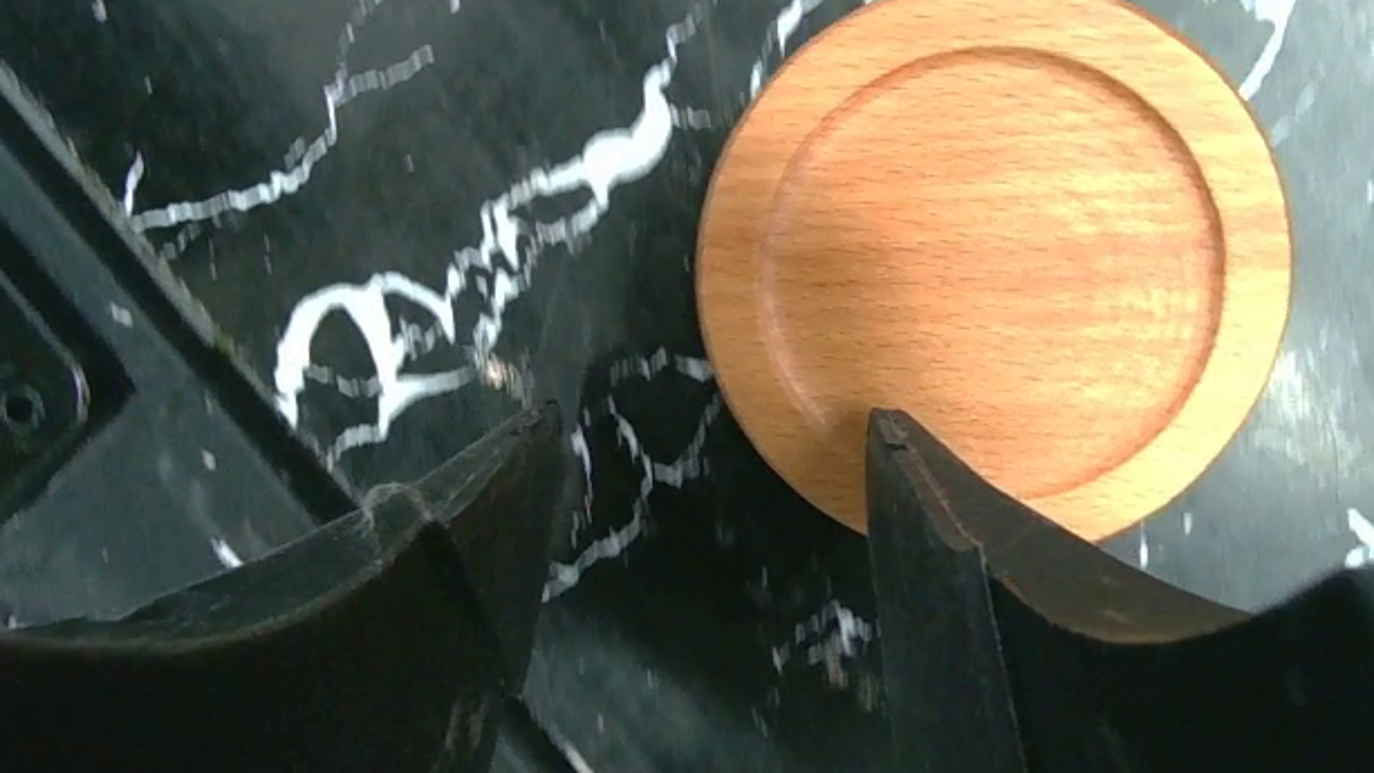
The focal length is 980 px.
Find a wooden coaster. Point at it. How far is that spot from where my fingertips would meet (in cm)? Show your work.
Where the fingertips would meet: pixel (705, 432), depth ≈ 14.9 cm
Wooden coaster: pixel (996, 249), depth ≈ 15.0 cm
Forward = object depth - fingertip depth = 15.0 - 14.9 = 0.1 cm
Right of the fingertips ≈ 4.5 cm
Down from the fingertips ≈ -2.8 cm
Total distance = sqrt(forward^2 + right^2 + down^2) = sqrt(0.1^2 + 4.5^2 + (-2.8)^2) = 5.3 cm
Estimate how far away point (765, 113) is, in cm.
15.1
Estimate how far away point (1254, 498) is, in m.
0.153
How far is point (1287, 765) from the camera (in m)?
0.039
